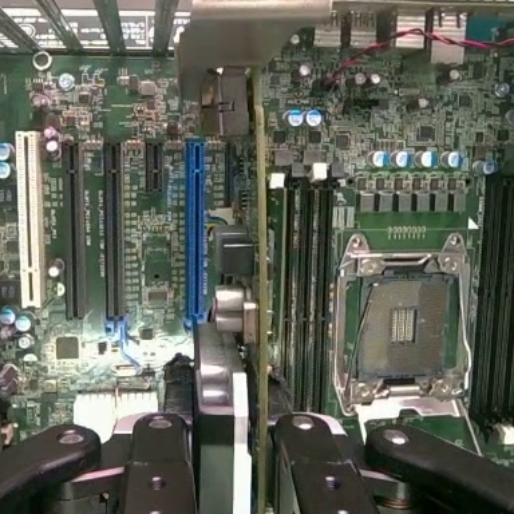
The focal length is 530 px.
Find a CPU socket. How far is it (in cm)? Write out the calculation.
Location: (402, 301)
Edge pixels: (402, 252), (402, 412)
Size in the image = 412 - 252 = 160 px
Physical size ≈ 8.8 cm
Depth = focal length × physical size / size in the image = 530 × 8.8 / 160 = 29.1 cm
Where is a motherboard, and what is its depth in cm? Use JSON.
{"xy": [105, 190], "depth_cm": 26.7}
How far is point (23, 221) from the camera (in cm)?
25.2
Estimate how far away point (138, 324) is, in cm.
27.7
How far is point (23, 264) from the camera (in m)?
0.254
